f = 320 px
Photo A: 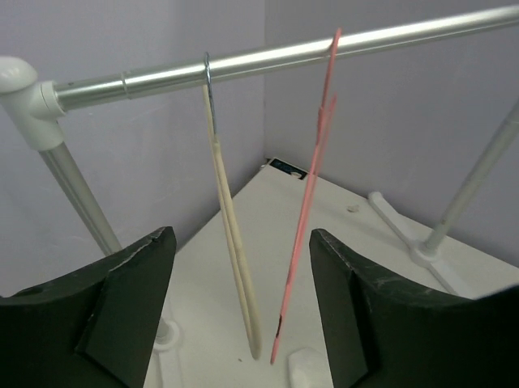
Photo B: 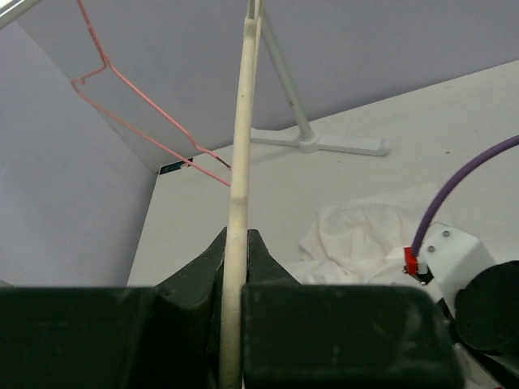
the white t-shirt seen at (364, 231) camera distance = 57.2 centimeters.
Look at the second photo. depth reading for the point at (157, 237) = 76.7 centimeters.
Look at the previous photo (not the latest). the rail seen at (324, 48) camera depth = 24.8 centimeters.
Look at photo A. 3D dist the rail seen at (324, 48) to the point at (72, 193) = 24.3 centimeters.
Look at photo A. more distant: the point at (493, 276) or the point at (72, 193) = The point at (493, 276).
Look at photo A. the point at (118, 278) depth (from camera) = 9.1 centimeters.
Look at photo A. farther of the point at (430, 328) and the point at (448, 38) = The point at (448, 38).
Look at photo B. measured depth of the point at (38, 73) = 65.0 centimeters.
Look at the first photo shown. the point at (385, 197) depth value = 78.9 centimeters.
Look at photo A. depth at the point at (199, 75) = 23.2 centimeters.
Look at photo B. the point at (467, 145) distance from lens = 60.1 centimeters.
